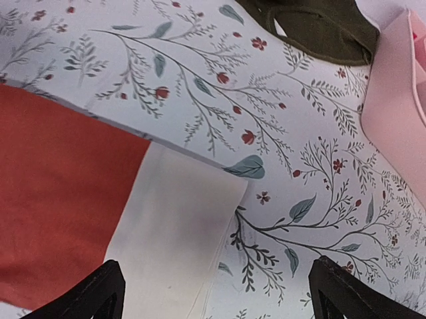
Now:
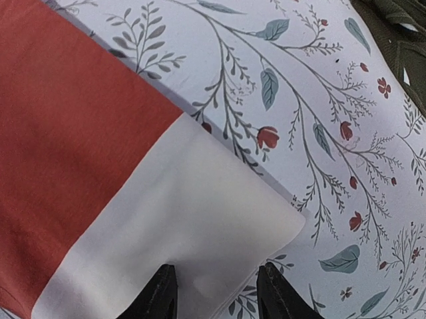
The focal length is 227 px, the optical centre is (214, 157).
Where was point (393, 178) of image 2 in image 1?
[280, 103]
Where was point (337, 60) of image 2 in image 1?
[211, 36]
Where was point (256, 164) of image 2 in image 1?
[156, 109]
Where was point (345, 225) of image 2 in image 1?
[237, 140]
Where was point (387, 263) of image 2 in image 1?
[301, 171]
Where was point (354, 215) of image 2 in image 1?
[245, 132]
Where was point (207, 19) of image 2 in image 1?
[118, 36]
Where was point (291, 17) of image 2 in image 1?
[173, 19]
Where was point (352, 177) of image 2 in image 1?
[235, 106]
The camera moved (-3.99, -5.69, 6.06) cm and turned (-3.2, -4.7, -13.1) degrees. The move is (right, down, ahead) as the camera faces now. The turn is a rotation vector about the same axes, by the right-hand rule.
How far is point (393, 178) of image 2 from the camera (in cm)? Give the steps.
In image 1: (280, 103)
Lens distortion: too large to triangulate
Estimated depth ≈ 12.4 cm
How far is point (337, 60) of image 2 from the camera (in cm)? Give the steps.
In image 1: (211, 36)
Lens distortion: too large to triangulate
Estimated depth ≈ 12.2 cm
